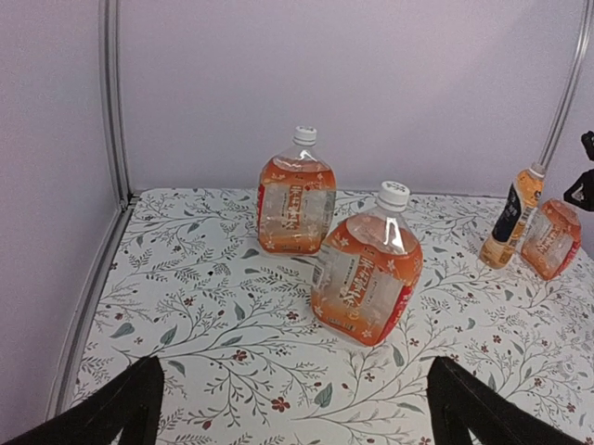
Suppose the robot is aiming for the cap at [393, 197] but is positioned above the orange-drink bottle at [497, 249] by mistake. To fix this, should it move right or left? left
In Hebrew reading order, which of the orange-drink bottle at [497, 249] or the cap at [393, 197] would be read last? the cap
